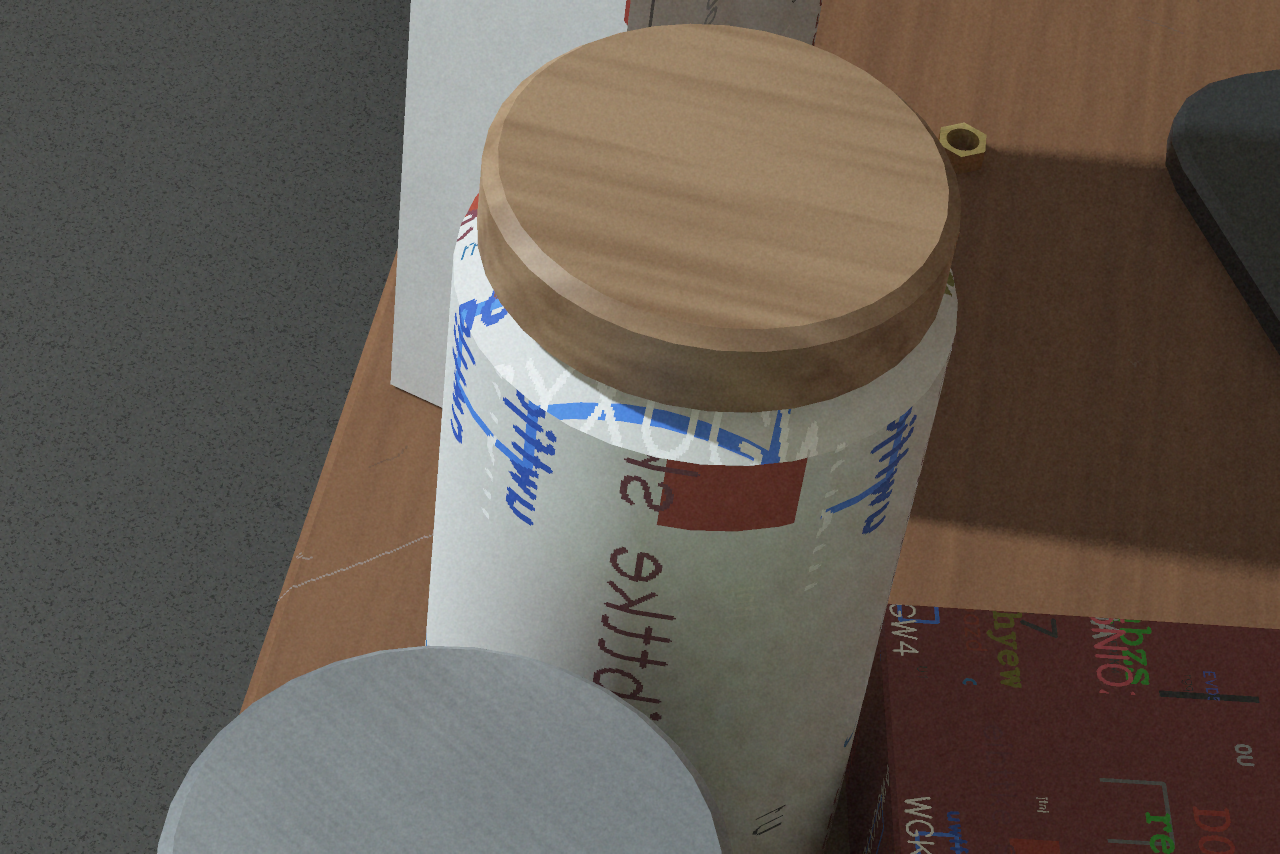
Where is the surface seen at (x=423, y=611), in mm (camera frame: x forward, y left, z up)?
(509, 38, -32)

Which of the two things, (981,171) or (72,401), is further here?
(72,401)

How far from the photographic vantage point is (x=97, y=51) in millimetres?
1543

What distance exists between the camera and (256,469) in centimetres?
135.2

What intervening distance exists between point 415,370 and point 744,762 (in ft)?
0.468

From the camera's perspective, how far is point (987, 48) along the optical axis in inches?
24.90

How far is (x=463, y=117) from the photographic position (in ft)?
1.608

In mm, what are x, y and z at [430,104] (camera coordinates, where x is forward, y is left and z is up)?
(492, 35, 55)

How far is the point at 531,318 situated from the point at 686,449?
0.026 metres

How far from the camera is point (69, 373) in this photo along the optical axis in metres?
1.382

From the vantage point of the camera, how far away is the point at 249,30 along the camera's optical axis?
5.143 ft

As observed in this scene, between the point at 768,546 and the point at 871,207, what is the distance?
4.7 centimetres

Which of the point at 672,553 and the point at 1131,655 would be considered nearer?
the point at 672,553

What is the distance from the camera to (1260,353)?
0.575m

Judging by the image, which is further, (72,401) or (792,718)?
(72,401)

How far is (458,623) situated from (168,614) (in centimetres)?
88.6

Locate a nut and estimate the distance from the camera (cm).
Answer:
(965, 141), 60.7 cm

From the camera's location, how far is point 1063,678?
1.519ft
